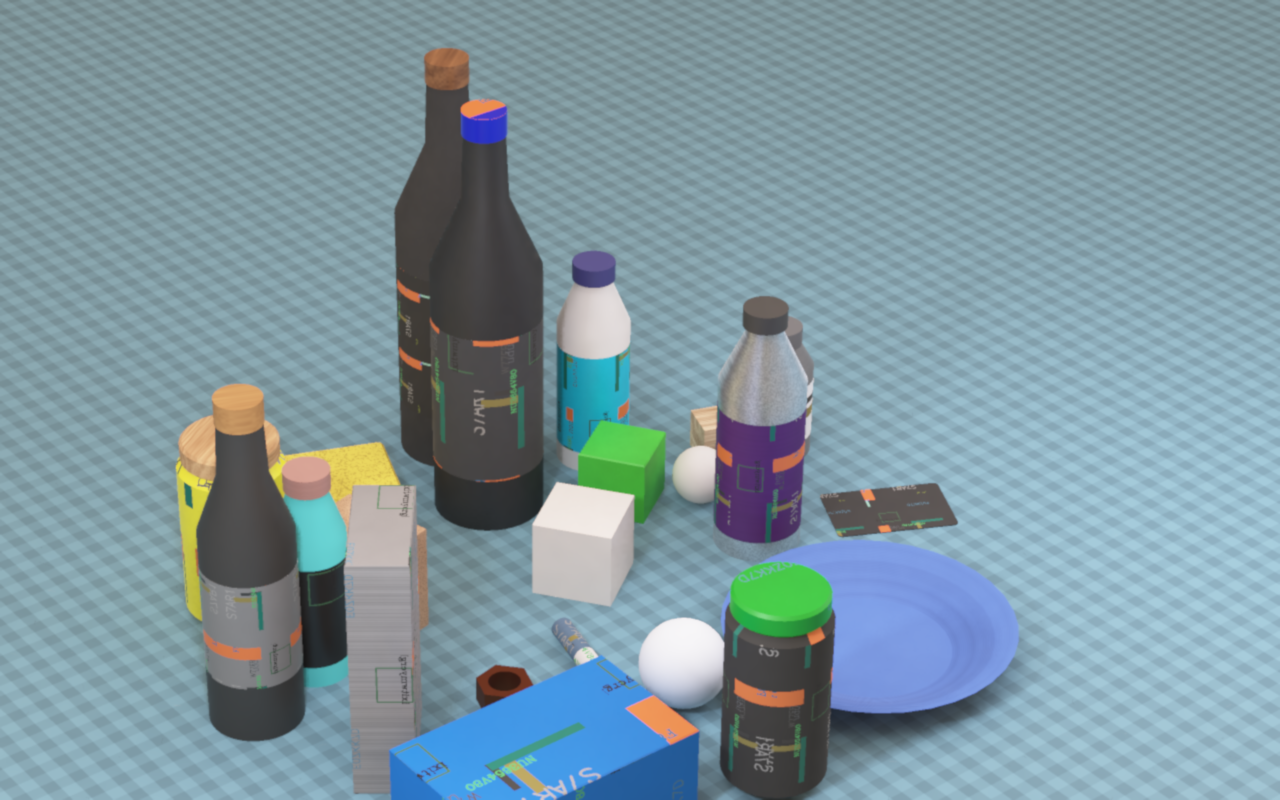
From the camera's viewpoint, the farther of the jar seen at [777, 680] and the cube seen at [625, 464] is the cube.
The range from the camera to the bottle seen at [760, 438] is 6.6 feet.
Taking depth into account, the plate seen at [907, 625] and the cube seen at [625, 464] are 0.7 feet apart.
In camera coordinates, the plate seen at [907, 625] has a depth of 6.6 feet.
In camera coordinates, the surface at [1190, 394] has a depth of 7.4 feet.
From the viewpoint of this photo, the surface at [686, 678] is 6.2 feet away.
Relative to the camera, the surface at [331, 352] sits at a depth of 7.5 feet.
